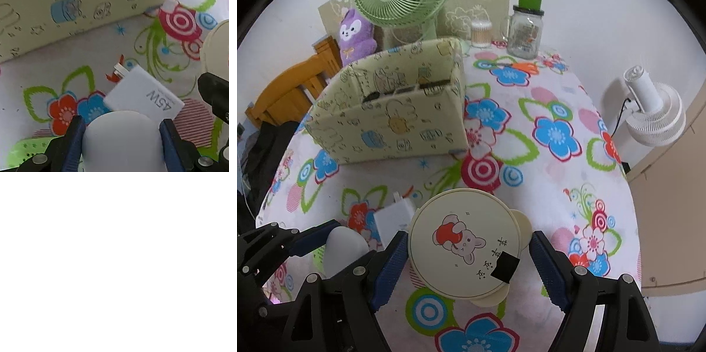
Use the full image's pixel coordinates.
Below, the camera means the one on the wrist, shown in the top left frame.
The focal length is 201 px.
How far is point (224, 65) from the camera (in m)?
0.118
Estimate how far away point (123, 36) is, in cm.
21.8
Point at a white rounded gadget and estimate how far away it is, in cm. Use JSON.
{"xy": [122, 155], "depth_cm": 9.8}
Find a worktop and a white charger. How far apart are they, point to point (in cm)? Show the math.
Worktop: at (60, 57), depth ≈ 20.6 cm
White charger: at (145, 97), depth ≈ 16.5 cm
Offset in the image plane ≈ 9.2 cm
Depth offset = 20.6 − 16.5 = 4.1 cm
Straight-line distance = √(offset in the image plane² + depth offset²) = √(9.2² + 4.1²) = 10.1 cm
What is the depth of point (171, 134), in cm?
9.5
